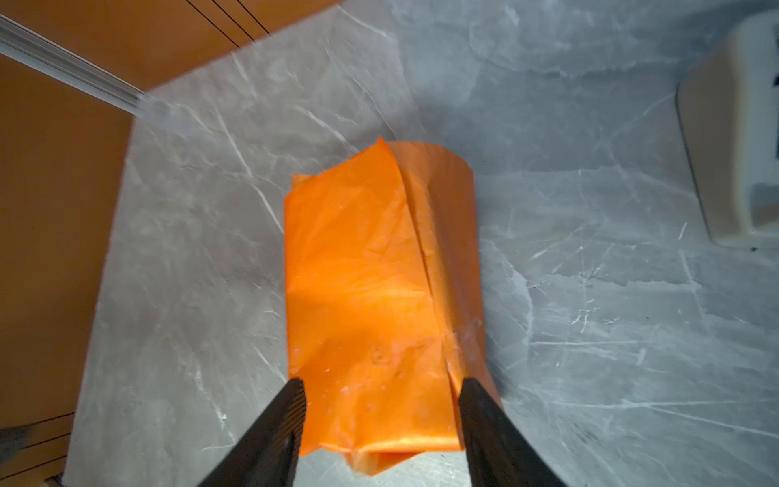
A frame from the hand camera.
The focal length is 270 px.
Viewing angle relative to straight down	26 degrees
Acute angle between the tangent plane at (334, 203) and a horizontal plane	4 degrees
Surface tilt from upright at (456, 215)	19 degrees
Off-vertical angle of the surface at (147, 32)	1 degree
